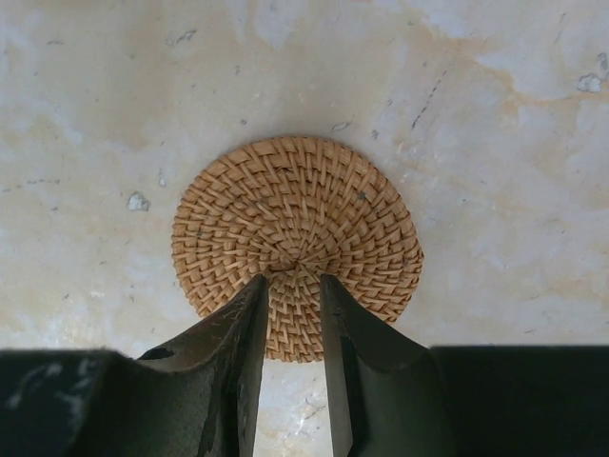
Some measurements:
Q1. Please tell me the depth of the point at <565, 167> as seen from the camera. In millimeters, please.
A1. Estimated at 135 mm.

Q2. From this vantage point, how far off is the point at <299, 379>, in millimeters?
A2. Somewhere near 179 mm.

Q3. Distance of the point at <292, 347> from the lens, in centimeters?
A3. It's 16.5 cm away.

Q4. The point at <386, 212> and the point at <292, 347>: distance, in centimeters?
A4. About 7.2 cm apart.

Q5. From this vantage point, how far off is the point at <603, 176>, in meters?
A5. About 0.136 m.

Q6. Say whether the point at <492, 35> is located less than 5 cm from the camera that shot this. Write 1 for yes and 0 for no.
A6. 0

